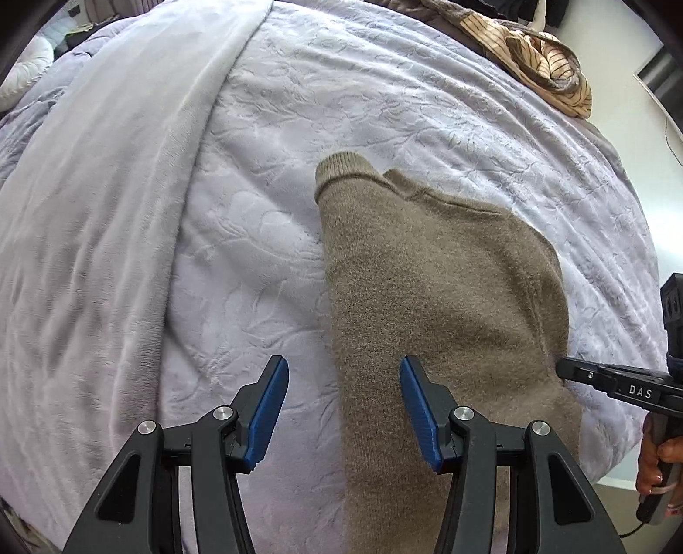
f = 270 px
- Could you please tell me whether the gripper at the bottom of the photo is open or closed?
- The gripper is open, with a wide gap between its two jaws.
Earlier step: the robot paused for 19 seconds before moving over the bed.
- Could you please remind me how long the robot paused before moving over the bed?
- The robot paused for 19 seconds.
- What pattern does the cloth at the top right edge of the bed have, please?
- Dark stripes on tan
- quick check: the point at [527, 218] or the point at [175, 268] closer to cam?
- Of the point at [527, 218] and the point at [175, 268], the lower depth value goes to the point at [175, 268].
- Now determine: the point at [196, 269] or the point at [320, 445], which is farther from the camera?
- Between the point at [196, 269] and the point at [320, 445], the object deeper in the scene is the point at [196, 269].
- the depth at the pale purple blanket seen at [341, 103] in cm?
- The pale purple blanket seen at [341, 103] has a depth from the camera of 26.8 cm.
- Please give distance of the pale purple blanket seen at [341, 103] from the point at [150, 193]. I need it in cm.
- The 3D distance between the pale purple blanket seen at [341, 103] and the point at [150, 193] comes to 22.6 cm.
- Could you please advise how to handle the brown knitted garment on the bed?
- Grasp it gently by an edge and lift it slowly so the knit does not stretch or snag.
